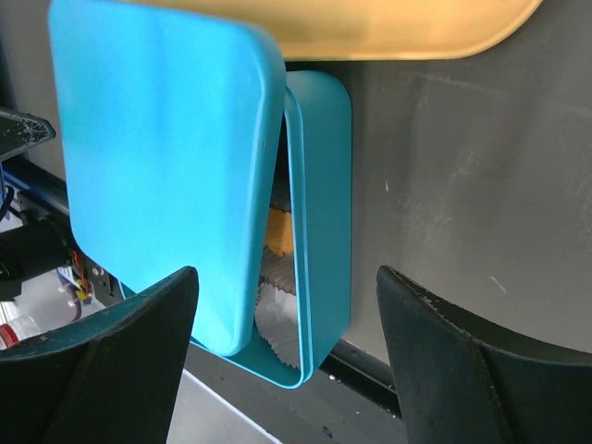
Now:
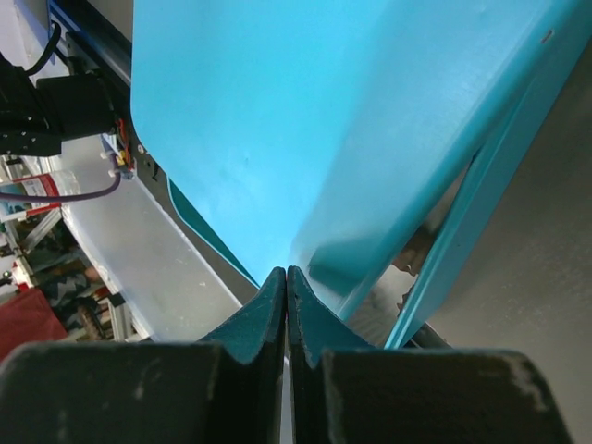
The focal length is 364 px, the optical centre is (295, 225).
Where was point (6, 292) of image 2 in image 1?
out of view
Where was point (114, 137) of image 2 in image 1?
[69, 269]
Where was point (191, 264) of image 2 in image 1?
hidden
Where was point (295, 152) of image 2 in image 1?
[199, 231]
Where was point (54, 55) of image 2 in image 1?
[8, 212]
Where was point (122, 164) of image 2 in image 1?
[80, 292]
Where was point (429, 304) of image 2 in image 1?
[330, 318]
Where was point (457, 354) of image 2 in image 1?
on the gripper
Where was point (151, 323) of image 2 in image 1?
out of view
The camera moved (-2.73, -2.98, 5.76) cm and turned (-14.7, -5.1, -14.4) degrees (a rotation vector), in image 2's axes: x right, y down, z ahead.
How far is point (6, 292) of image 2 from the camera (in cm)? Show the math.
In image 1: out of view, so can't triangulate
Estimated depth: about 262.5 cm
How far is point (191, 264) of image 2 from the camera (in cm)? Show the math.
In image 1: hidden, so can't triangulate
Estimated depth: about 42.0 cm
